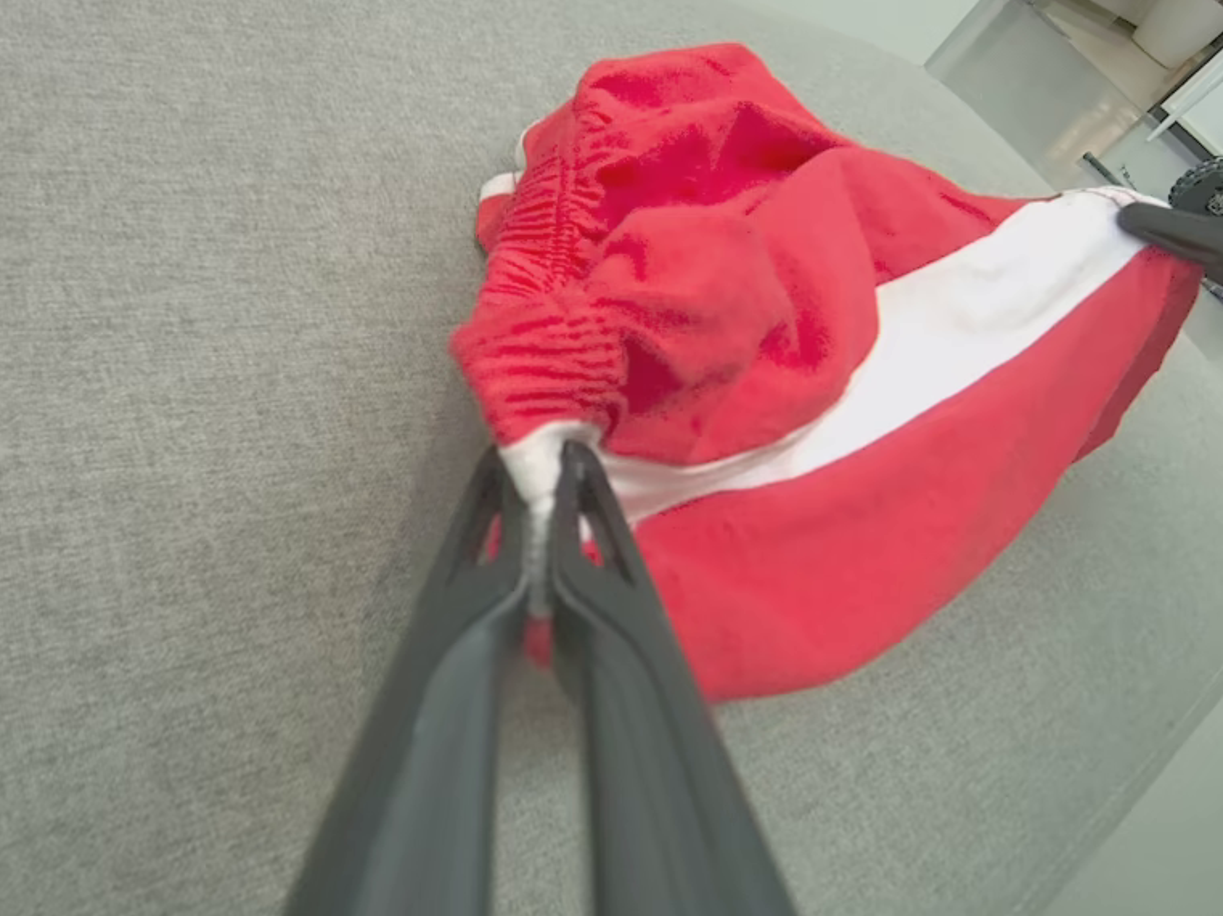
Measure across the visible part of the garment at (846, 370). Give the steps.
Physical span ~ 17.2 cm
Endpoints: (573, 96), (1012, 536)
Span in the image = sqrt((1012 - 573)**2 + (536 - 96)**2) = 622 px
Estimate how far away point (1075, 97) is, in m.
2.93
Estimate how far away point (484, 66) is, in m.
0.29
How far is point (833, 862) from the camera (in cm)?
18.7
